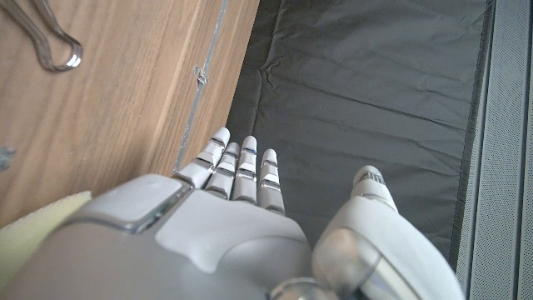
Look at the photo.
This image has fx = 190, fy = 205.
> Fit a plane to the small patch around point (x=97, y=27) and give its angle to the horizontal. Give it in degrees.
0°.
